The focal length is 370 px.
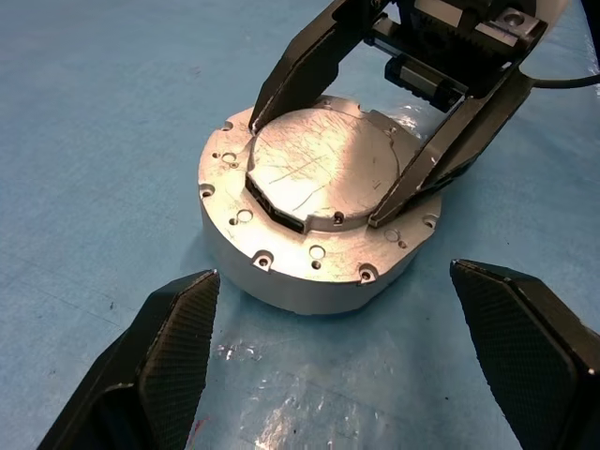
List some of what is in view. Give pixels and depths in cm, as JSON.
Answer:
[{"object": "housing", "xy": [281, 271], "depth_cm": 11.4}]

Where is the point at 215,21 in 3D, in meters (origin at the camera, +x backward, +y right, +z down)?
(-0.296, -0.073, -0.174)

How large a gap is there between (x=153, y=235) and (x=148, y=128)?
7.9 centimetres

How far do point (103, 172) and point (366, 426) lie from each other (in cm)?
16.8

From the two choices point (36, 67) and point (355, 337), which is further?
point (36, 67)

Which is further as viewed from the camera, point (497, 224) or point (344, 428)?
point (497, 224)

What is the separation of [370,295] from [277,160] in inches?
2.31

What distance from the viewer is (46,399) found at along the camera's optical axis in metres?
0.121

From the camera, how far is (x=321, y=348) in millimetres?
139

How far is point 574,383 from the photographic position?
6.1 cm

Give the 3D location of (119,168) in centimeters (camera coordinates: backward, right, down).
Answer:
(-18.7, -9.5, -3.3)

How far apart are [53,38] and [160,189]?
0.183 metres

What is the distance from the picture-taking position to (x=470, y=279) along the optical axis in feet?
0.319

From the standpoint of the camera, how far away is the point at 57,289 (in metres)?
0.144

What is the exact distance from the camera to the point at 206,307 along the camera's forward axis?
0.097m

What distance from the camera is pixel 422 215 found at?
0.131 m

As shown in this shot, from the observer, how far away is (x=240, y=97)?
233 mm

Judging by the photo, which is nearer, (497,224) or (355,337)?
(355,337)
